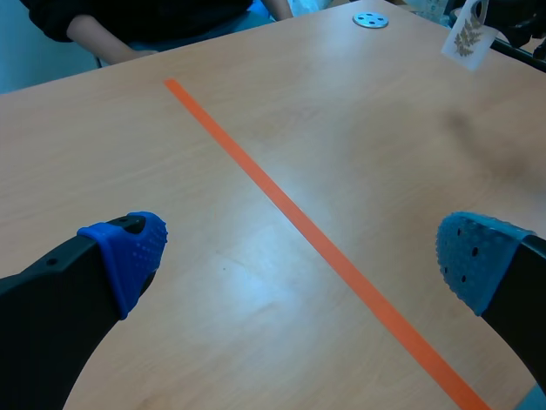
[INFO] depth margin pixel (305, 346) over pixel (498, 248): 21.0 centimeters.
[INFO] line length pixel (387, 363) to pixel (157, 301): 21.4 centimeters.
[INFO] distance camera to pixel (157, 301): 31.9 centimeters.
